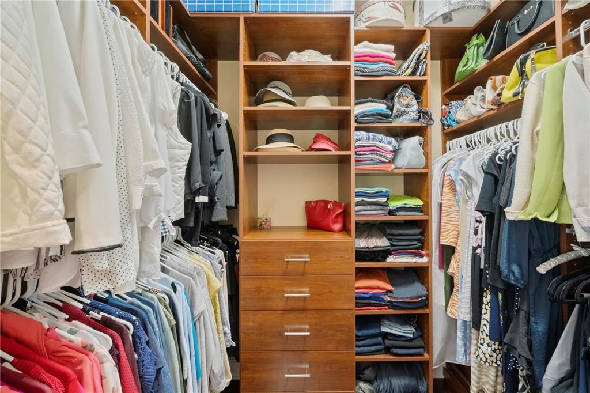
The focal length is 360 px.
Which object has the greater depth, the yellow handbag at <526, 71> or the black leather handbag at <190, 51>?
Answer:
The black leather handbag.
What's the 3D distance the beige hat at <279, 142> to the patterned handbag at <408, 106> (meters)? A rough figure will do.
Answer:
0.8 m.
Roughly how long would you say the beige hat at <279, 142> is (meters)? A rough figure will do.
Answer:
0.3 m.
